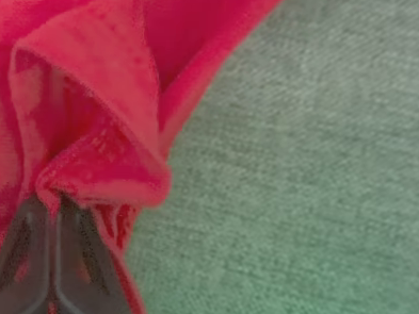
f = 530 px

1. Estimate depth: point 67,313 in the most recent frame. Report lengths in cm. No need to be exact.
7
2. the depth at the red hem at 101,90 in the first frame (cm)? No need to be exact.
8
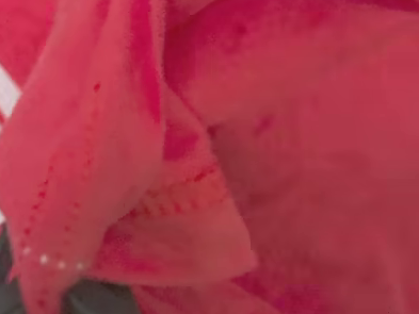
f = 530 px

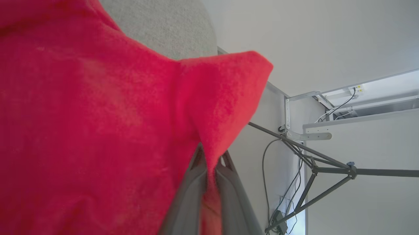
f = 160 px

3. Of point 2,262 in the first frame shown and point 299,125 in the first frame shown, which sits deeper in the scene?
point 299,125 in the first frame shown
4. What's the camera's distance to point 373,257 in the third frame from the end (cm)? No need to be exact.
10
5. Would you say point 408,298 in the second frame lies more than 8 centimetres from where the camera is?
yes
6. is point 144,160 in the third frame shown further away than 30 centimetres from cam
no
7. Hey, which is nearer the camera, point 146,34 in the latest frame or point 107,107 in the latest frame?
point 107,107 in the latest frame
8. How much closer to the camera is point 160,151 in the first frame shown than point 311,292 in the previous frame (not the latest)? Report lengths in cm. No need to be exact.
8
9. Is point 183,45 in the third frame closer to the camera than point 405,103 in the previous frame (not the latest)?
no
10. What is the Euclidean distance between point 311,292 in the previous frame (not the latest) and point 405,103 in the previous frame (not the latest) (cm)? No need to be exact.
6
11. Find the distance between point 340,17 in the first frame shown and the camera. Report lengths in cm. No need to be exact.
10
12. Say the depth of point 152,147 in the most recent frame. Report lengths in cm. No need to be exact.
15
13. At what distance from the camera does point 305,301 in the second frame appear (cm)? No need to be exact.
17
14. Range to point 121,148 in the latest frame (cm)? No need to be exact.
15
